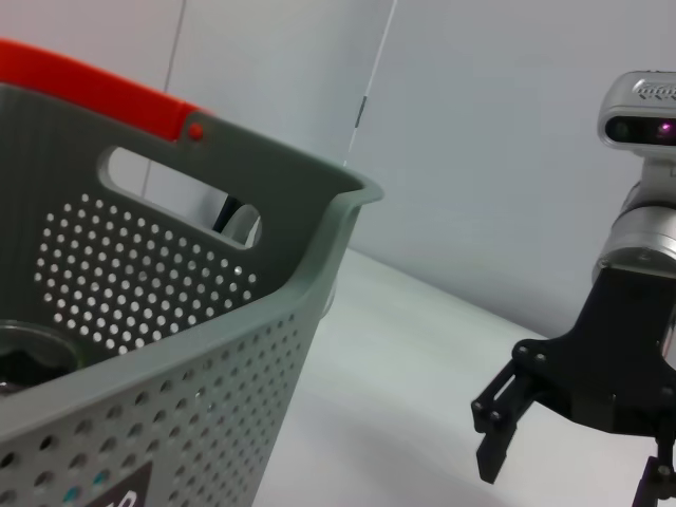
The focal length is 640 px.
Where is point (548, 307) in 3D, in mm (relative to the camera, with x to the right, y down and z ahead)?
(277, 64, 823)

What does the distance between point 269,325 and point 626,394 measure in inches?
7.49

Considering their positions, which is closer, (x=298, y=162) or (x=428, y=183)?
(x=298, y=162)

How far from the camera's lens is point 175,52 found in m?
0.546

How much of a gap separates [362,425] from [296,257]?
184 mm

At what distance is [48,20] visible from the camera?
428 mm

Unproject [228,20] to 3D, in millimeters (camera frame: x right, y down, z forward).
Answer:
(-94, -217, 593)

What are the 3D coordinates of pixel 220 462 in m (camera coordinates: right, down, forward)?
(-0.043, 0.079, 0.249)

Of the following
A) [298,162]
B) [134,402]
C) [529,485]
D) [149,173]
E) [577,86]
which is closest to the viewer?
[134,402]

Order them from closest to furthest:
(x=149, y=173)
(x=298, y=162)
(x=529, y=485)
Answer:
(x=298, y=162) → (x=529, y=485) → (x=149, y=173)

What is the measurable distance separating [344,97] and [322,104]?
0.056 meters

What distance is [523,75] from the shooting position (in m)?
0.796

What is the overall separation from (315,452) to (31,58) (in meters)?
0.294

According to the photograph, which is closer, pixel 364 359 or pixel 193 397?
pixel 193 397

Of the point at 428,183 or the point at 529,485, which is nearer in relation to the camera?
the point at 529,485

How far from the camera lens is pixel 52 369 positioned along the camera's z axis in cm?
36.3

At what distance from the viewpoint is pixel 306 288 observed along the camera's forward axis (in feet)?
0.788

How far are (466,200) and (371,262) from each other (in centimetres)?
14.9

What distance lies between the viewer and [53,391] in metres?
0.140

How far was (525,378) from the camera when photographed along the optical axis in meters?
0.355

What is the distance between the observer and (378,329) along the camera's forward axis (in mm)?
653

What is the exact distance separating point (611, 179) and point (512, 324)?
210 mm

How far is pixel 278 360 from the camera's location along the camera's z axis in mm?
265
